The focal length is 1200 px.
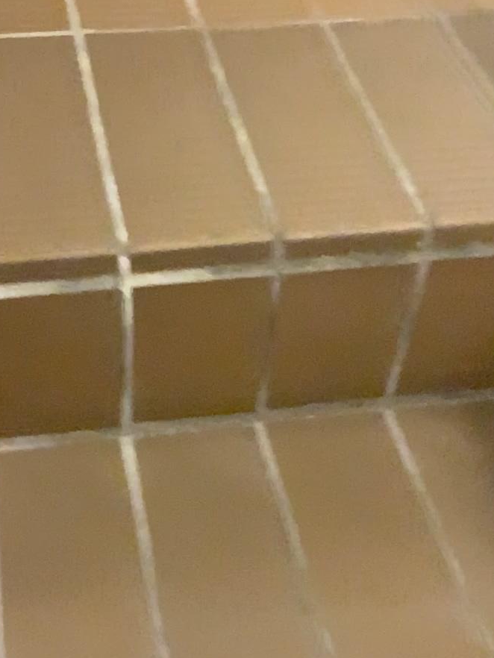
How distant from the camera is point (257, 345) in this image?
862 millimetres

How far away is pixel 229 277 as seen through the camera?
799mm

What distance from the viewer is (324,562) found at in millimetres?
821

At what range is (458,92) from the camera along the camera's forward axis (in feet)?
3.09

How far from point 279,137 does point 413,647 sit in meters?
0.37

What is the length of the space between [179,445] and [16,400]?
13 centimetres

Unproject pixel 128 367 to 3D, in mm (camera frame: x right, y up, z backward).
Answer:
(-85, -27, -854)

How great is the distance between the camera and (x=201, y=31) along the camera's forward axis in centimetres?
100

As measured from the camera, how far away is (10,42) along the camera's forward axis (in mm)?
973

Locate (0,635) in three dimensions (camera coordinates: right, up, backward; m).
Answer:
(-0.16, -0.20, -0.76)

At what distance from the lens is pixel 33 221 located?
0.79 metres

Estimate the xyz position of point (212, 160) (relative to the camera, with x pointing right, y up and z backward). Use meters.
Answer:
(-0.02, 0.12, -0.85)

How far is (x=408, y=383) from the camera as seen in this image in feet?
3.09

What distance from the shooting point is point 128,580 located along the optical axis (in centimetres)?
80
